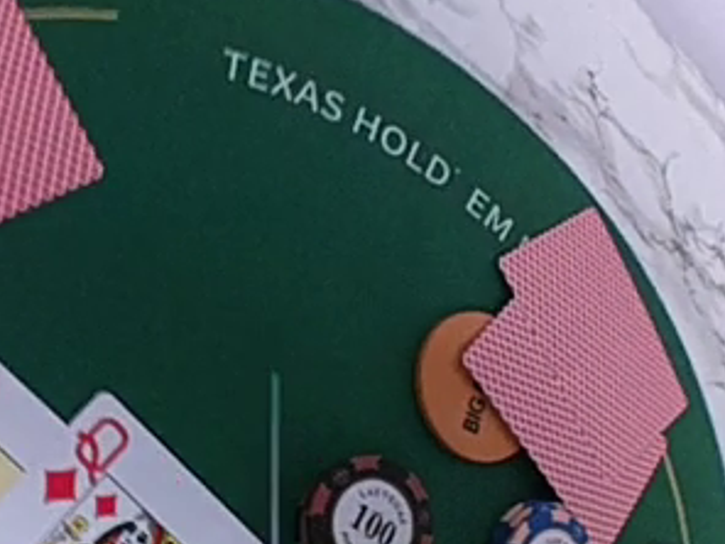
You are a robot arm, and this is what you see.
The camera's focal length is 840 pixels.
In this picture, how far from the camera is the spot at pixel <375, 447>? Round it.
Measured from the camera, the spot at pixel <375, 447> is 25 cm away.
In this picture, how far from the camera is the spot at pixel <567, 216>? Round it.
Measured from the camera, the spot at pixel <567, 216> is 32 cm away.
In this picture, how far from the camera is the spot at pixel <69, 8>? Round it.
Measured from the camera, the spot at pixel <69, 8> is 24 cm away.
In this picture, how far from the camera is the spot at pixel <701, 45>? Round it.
Measured from the camera, the spot at pixel <701, 45> is 40 cm away.
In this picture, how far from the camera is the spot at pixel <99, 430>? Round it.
Measured from the camera, the spot at pixel <99, 430> is 21 cm away.
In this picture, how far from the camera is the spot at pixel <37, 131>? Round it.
Measured from the camera, the spot at pixel <37, 131> is 22 cm away.
